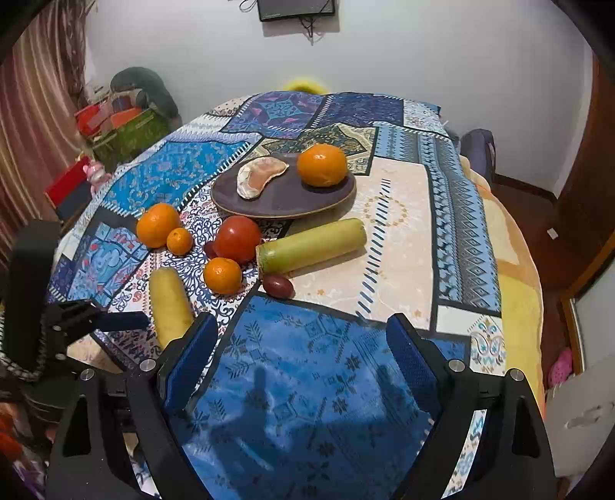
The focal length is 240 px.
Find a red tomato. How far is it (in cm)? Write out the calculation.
Location: (238, 239)
Edges: (218, 231), (256, 246)
Size in pixels = √((256 - 218)² + (246 - 231)²) = 41 px
Real size ≈ 4.0 cm
Distance from the camera = focal length × real size / size in pixels = 240 × 4.0 / 41 = 23.4 cm
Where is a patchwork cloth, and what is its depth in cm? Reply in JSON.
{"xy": [396, 119], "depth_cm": 43.8}
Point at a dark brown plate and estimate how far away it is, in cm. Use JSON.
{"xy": [285, 196], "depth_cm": 30.3}
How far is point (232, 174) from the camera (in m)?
0.337
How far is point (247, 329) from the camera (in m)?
0.190
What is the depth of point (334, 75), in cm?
101.8
